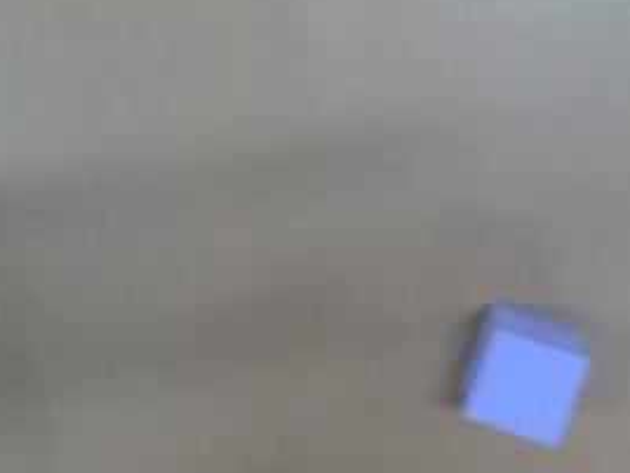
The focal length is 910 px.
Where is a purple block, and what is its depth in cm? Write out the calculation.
Position in the image: (527, 372)
Edge pixels: (502, 432), (542, 313)
Size in the image = √((542 − 502)² + (432 − 313)²) = 126 px
Physical size ≈ 8.1 cm
Depth = focal length × physical size ÷ size in the image = 910 × 8.1 ÷ 126 = 58.5 cm
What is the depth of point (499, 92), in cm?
58.1
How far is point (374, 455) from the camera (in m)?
0.630
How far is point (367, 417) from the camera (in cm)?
62.5
